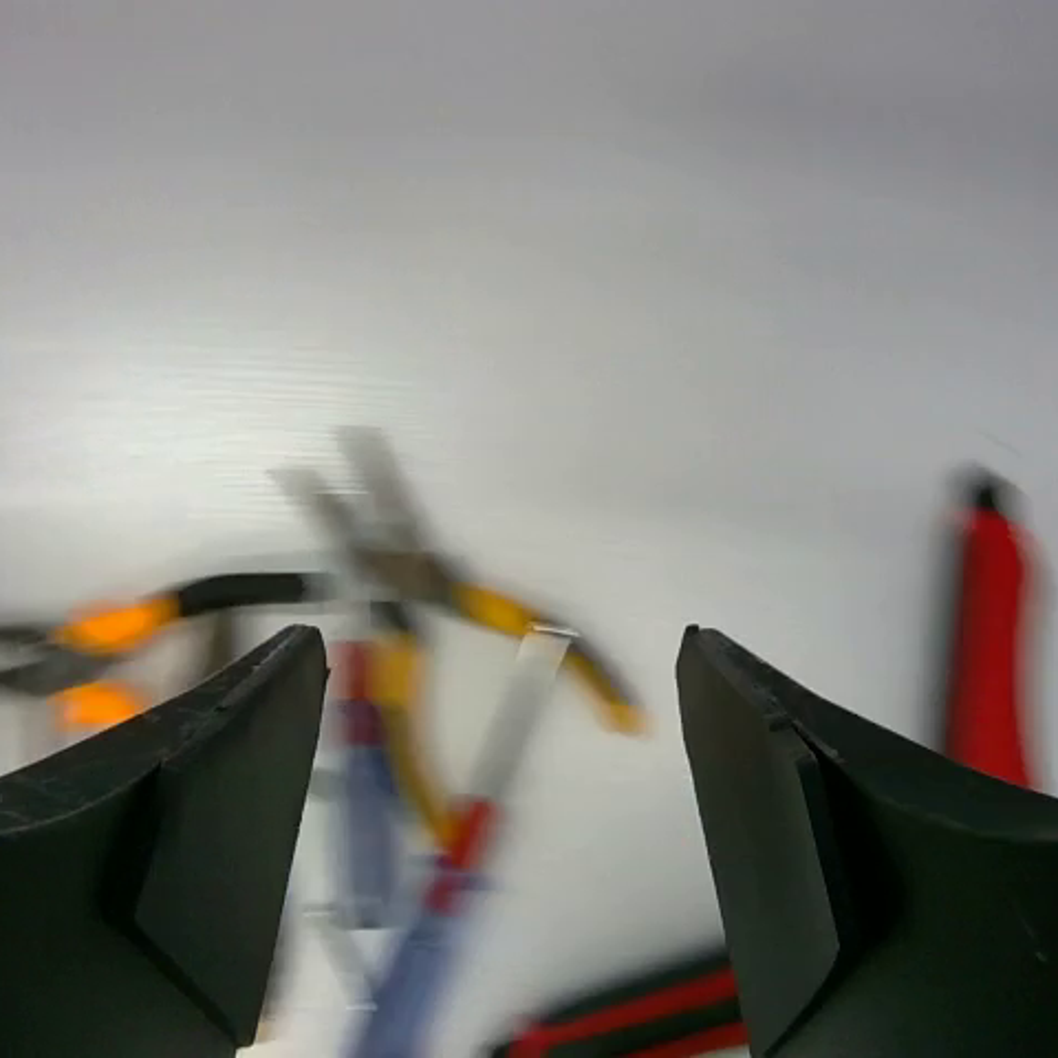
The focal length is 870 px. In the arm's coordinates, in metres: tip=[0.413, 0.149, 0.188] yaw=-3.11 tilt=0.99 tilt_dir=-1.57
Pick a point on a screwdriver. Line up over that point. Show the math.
Screwdriver: pixel (426, 926)
Where the gripper would land: (484, 647)
Offset right in the image: about -0.021 m
Offset up in the image: about -0.102 m
Image right, in the arm's axes = (cos(yaw), sin(yaw)) = (cos(-3.11), sin(-3.11)) = (-1.000, -0.032)
Image up, in the arm's axes = (-sin(yaw), cos(yaw)) = (0.032, -1.000)
Move = offset right * image right + offset up * image up = -0.021 * (-1.000, -0.032) + (-0.102) * (0.032, -1.000) = (0.018, 0.103) m
Target = tip + move = (0.413, 0.149) + (0.018, 0.103) = (0.431, 0.252) m
Length of the move = sqrt(0.018^2 + 0.103^2) = 0.105 m
Lined up before the move (within 0.02 m)? 0.105 >= 0.02, so no
